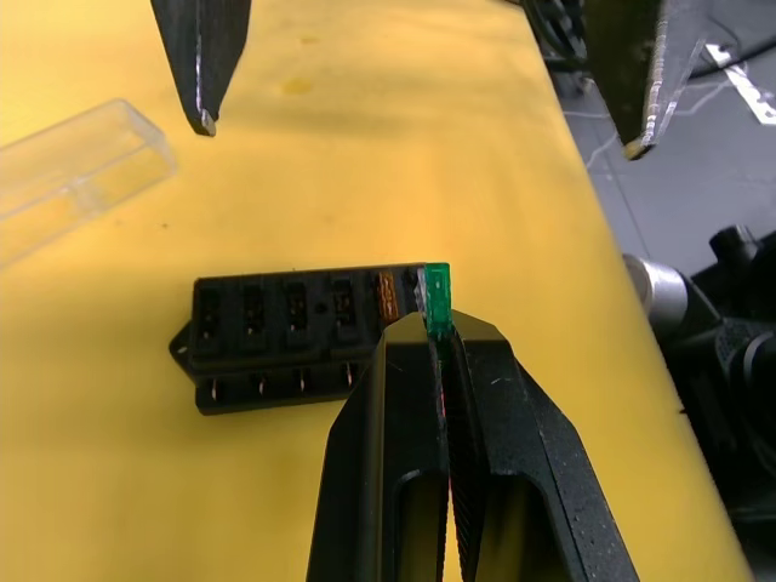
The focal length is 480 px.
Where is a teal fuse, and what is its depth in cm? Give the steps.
Pixel: (438, 272)
Edges: (437, 263), (439, 337)
Apparent size = √((439 - 437)² + (337 - 263)²) = 74 px
Physical size ≈ 1.3 cm
Distance from the camera = focal length · physical size / apparent size = 480 · 1.3 / 74 = 8.4 cm
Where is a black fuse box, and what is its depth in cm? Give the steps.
Pixel: (279, 338)
Edges: (294, 271), (303, 402)
Apparent size = √((303 - 294)² + (402 - 271)²) = 131 px
Physical size ≈ 4.6 cm
Distance from the camera = focal length · physical size / apparent size = 480 · 4.6 / 131 = 16.9 cm
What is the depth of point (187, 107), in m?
0.086
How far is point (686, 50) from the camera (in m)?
0.073
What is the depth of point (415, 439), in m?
0.062
